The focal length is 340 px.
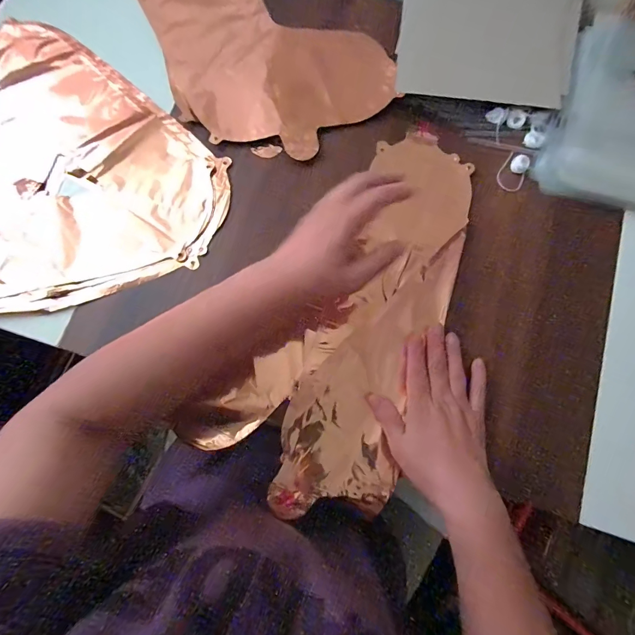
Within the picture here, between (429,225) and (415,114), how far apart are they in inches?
5.71

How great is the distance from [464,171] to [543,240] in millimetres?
120

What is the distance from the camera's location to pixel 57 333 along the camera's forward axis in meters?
0.360

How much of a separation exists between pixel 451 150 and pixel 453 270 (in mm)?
155

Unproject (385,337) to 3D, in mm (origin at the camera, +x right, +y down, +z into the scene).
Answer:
(73, 21, 365)

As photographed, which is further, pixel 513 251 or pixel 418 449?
pixel 513 251

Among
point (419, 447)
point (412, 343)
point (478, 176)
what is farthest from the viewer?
point (478, 176)

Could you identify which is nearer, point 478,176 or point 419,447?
point 419,447

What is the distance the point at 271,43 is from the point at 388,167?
0.231 meters

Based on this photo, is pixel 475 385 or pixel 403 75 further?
pixel 403 75

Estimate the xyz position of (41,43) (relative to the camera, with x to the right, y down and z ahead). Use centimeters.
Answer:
(-35.6, -35.3, 44.0)

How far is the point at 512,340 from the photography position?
36.4cm

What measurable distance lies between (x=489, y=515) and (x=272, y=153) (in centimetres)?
43.4

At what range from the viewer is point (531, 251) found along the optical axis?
0.387 metres

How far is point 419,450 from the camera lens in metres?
0.318

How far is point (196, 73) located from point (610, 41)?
49.5cm

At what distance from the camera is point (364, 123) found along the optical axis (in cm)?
41.8

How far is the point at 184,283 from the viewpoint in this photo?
0.380 meters

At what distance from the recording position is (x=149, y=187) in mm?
402

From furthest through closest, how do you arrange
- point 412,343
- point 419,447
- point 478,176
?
point 478,176 > point 412,343 > point 419,447

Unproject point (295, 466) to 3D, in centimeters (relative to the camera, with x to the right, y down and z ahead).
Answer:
(-2.2, 14.5, 33.2)

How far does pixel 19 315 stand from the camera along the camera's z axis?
1.169 feet

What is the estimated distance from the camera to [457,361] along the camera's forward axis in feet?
1.147
